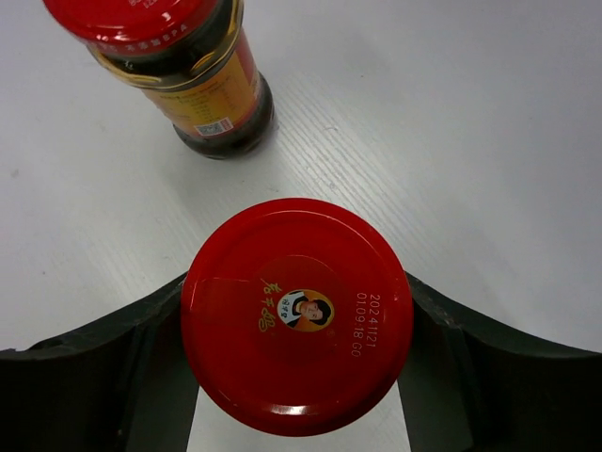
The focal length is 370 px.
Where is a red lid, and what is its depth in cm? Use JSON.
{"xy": [297, 298], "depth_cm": 10.3}
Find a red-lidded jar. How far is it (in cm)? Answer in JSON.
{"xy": [181, 51], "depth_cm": 13.8}
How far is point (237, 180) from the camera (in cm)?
24.7
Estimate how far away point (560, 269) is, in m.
0.226
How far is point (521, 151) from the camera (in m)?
0.238
